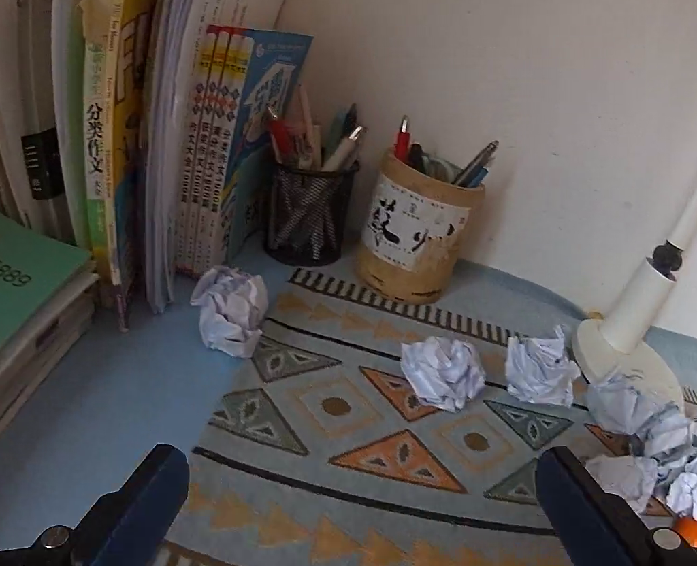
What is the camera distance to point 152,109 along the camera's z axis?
0.21 meters

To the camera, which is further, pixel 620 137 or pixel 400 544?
pixel 620 137

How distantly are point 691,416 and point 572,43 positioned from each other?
16.93 inches

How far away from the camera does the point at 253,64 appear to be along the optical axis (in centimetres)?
25.6

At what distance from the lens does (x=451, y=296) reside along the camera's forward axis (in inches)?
16.55

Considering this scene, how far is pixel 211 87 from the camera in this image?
26.1 centimetres

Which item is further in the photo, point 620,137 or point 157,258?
point 620,137

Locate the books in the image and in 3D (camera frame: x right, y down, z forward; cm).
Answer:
(125,146), at (-14.1, -9.0, 23.0)

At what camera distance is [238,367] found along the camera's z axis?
0.908 ft

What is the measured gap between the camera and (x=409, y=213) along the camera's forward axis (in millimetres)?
346

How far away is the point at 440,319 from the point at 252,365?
7.30 inches

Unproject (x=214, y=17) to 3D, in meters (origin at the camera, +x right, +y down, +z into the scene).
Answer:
(-0.094, -0.190, 0.241)

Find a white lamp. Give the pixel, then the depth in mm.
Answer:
[656,289], 344 mm

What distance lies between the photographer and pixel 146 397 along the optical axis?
235 mm

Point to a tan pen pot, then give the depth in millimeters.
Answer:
[418,238], 354 millimeters

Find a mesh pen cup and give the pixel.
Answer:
(305,214)

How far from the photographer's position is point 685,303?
0.43 m

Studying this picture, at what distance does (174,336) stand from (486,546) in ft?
0.83

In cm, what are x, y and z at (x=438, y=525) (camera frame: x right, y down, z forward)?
(5.1, 13.7, 20.6)

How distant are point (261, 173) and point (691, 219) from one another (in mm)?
432

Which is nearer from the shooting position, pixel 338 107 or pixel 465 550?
pixel 465 550
